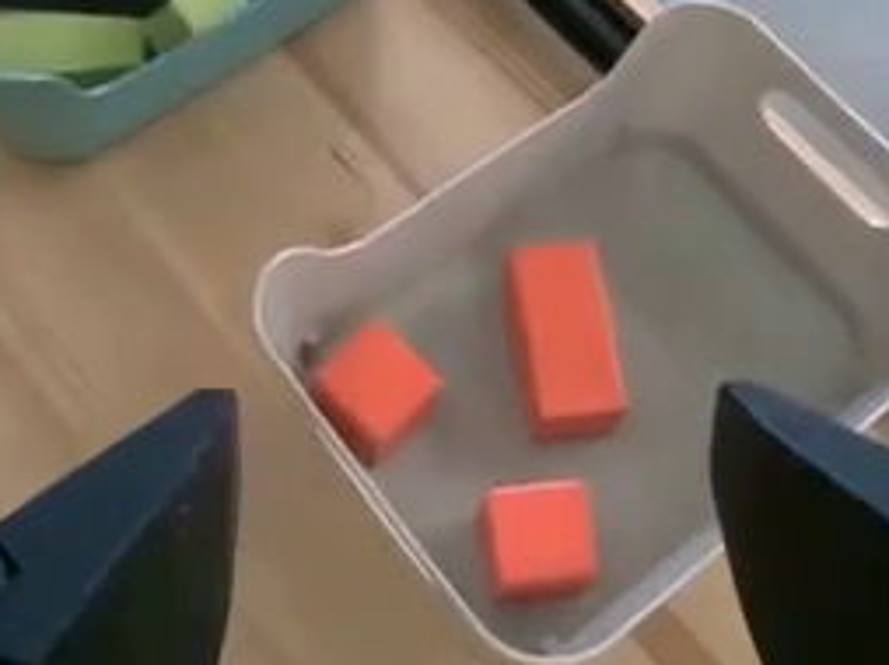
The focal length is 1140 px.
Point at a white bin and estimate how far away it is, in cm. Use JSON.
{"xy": [799, 267], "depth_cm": 41.4}
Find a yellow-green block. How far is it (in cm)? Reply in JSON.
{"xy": [208, 1], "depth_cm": 43.3}
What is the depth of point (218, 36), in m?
0.409
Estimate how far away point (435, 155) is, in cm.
44.8
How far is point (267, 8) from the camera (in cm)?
41.8
